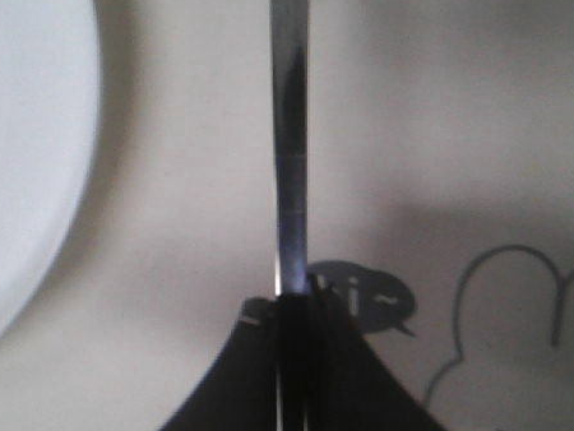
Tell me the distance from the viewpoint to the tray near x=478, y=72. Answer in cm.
16 cm.
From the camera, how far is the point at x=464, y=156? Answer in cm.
16 cm.
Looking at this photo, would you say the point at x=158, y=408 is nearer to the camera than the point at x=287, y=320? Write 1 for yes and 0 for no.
0
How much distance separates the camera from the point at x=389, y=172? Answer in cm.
16 cm.
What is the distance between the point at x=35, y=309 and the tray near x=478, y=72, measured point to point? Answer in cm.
14 cm.
